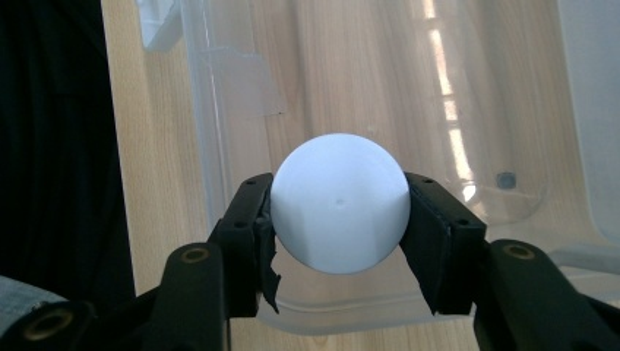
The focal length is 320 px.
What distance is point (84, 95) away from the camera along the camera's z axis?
251 millimetres

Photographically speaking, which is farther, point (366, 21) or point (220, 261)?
point (366, 21)

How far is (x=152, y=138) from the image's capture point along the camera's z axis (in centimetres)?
21.2

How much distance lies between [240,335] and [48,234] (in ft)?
0.554

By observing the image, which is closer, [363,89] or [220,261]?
[220,261]

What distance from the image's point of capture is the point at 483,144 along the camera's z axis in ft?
0.661

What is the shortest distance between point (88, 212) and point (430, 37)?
0.288m

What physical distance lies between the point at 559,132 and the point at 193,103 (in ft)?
0.776

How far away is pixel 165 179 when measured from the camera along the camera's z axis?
0.690 feet

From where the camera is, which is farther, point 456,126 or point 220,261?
point 456,126

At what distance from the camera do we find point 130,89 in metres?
0.214

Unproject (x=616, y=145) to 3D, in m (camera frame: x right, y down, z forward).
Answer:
(0.193, -0.019, 0.199)

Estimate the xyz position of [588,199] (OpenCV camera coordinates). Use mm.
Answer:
(176, 15, 199)

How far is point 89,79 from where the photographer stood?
10.31 inches

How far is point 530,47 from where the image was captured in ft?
0.663

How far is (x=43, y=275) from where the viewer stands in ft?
0.806

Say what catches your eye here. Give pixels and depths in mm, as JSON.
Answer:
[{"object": "white ball", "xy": [339, 214], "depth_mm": 81}, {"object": "box", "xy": [468, 110], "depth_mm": 202}]

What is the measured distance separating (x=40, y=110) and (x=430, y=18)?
27.8cm
